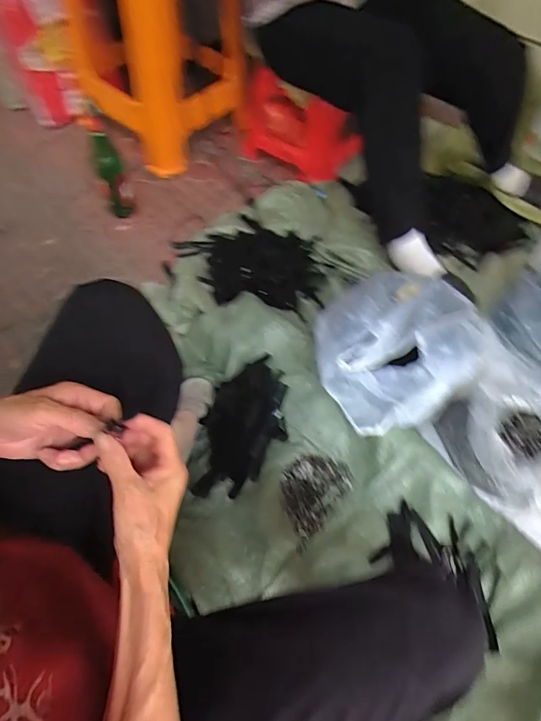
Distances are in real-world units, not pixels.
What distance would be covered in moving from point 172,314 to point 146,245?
0.251 metres

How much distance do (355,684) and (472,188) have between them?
1152 millimetres

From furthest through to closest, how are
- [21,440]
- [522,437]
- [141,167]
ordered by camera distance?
[141,167] > [522,437] > [21,440]

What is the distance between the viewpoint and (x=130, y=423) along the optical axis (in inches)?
14.56

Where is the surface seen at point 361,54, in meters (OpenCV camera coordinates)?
(0.214, -0.720, 1.001)

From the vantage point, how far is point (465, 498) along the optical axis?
2.416 feet

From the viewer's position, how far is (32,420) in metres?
0.355

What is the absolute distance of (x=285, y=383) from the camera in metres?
0.859

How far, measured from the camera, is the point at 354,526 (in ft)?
2.426

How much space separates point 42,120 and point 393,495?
1371 millimetres

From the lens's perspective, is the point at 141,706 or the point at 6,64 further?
the point at 6,64

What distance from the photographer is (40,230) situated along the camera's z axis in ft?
3.356

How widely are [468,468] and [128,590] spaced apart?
2.100ft

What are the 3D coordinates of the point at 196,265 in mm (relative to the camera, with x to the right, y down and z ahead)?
(-173, -224, 1000)

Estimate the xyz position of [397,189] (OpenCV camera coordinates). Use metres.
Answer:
(0.355, -0.479, 1.192)

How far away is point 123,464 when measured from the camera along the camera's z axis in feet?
1.149

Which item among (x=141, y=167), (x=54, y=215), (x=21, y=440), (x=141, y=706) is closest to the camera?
(x=141, y=706)

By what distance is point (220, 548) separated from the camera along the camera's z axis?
71.5 cm

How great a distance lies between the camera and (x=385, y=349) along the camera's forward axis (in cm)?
75.8

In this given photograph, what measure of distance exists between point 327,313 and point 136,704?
0.668m

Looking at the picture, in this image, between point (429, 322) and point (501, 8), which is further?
point (501, 8)

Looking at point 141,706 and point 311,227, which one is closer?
point 141,706

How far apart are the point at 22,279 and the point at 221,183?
58.2cm
